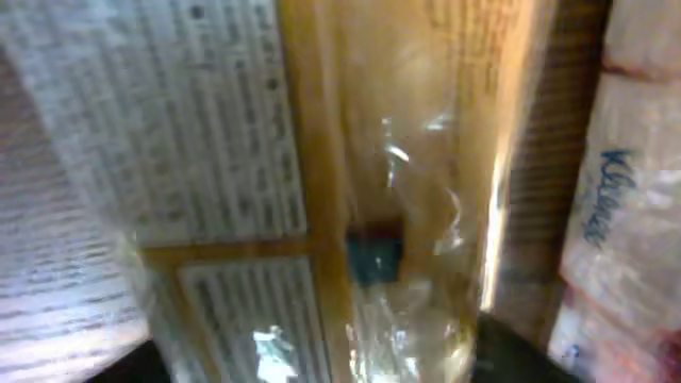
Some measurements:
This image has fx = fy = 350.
Along the camera's viewing axis, pixel column 648, row 357 is 0.07 metres out.
The image puts pixel column 584, row 363 at a depth of 0.09 metres.
Judging by eye, the pale wrapper at column 628, row 213 is 0.07 metres from the camera.
Pixel column 650, row 210 sits 0.07 metres from the camera.
Pixel column 602, row 152 lies at roughly 0.07 metres from the camera.
distance from pixel column 584, row 363 to pixel column 650, row 210 is roughly 0.05 metres
Looking through the camera, pixel column 560, row 156 is about 0.08 metres away.
